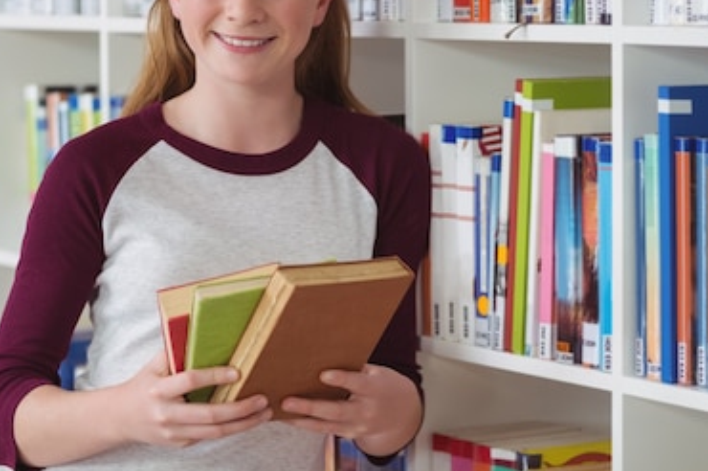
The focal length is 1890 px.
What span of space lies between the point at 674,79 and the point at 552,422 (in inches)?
25.7

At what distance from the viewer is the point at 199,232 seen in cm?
216

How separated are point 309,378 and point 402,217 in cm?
37

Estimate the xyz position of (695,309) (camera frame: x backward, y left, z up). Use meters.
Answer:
(-2.05, -0.37, -0.08)

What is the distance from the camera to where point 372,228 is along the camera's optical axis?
2271 millimetres

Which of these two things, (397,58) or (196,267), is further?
(397,58)

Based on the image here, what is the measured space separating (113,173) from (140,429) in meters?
0.32

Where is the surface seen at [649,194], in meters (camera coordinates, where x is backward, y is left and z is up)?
(-2.09, -0.32, 0.05)

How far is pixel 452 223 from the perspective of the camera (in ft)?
7.78

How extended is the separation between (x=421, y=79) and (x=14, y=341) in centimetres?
63

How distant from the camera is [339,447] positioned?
2.56 m

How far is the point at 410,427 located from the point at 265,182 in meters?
0.35

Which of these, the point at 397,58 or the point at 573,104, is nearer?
the point at 573,104

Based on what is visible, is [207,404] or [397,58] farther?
[397,58]

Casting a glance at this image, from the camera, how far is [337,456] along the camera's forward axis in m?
2.56

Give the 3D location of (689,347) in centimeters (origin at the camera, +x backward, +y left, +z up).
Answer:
(-206, -36, -12)

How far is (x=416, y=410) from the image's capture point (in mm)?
2271

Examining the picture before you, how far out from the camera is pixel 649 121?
6.94 feet

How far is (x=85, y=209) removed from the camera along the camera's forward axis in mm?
2157

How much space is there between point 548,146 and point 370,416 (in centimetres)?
38

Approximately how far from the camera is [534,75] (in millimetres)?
2535
